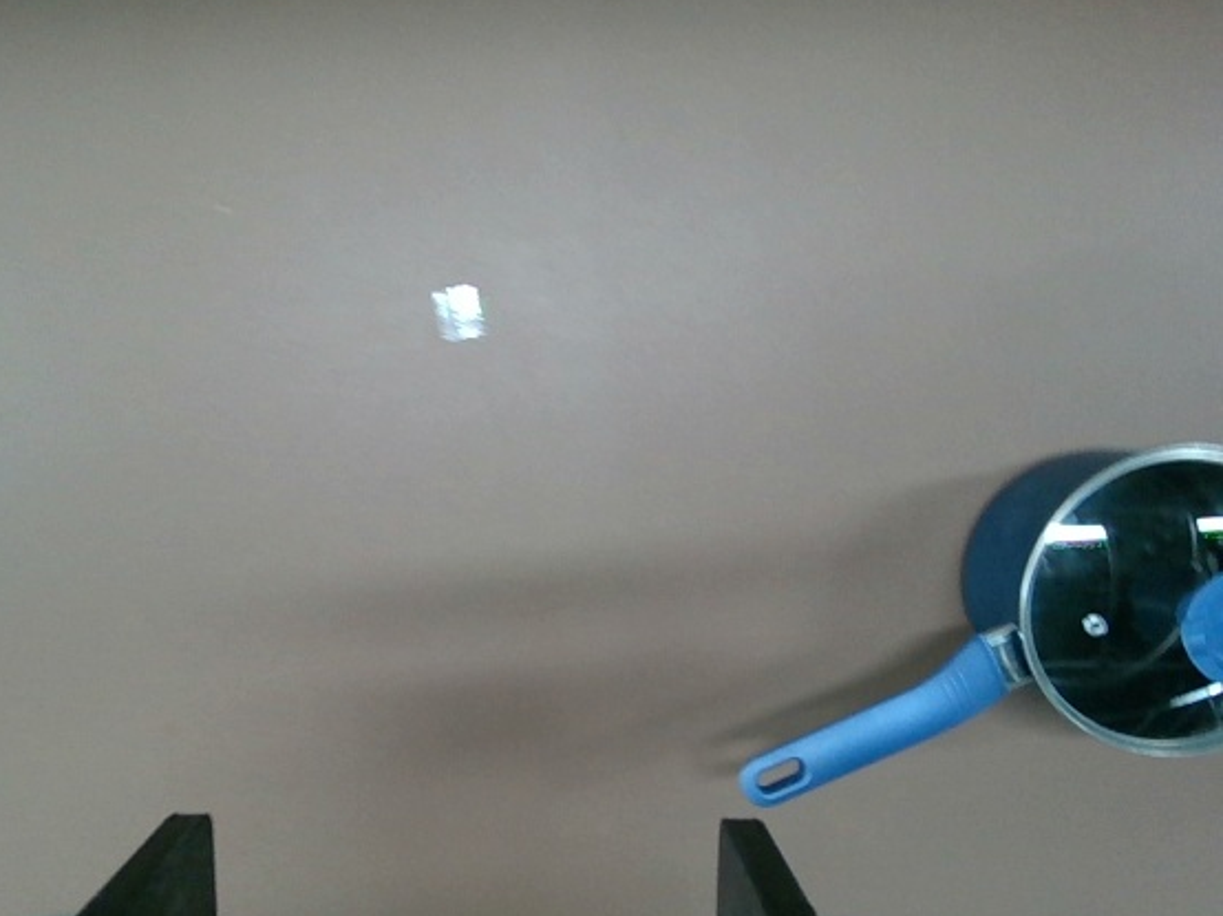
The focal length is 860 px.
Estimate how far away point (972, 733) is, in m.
0.556
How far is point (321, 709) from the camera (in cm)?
56.9
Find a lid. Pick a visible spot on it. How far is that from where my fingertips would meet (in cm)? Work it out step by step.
Where the fingertips would meet: pixel (469, 834), depth ~ 16.4 cm
Lid: pixel (1122, 588), depth ~ 45.9 cm
Ahead = object depth - fingertip depth = 45.9 - 16.4 = 29.5 cm
Right of the fingertips ~ 33.5 cm
Down from the fingertips ~ -2.0 cm
Distance = sqrt(ahead**2 + right**2 + down**2) = sqrt(29.5**2 + 33.5**2 + (-2.0)**2) = 44.7 cm
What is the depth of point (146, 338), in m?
0.543
